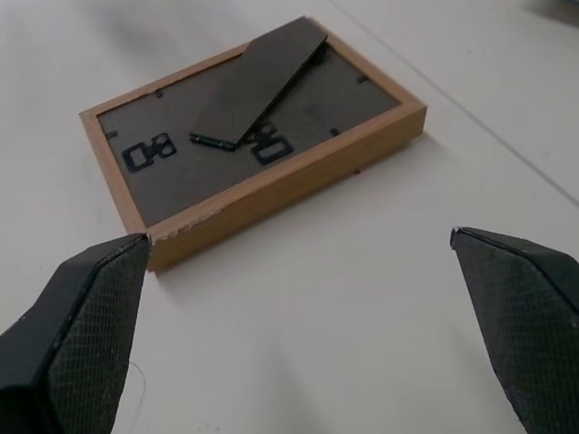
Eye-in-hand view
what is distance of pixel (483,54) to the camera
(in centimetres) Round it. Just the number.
29
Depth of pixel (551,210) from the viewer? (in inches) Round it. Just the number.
9
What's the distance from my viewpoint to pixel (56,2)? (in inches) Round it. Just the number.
15
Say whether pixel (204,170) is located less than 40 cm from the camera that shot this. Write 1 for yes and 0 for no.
1
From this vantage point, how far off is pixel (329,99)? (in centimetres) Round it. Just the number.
24
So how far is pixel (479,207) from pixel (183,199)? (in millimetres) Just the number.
140
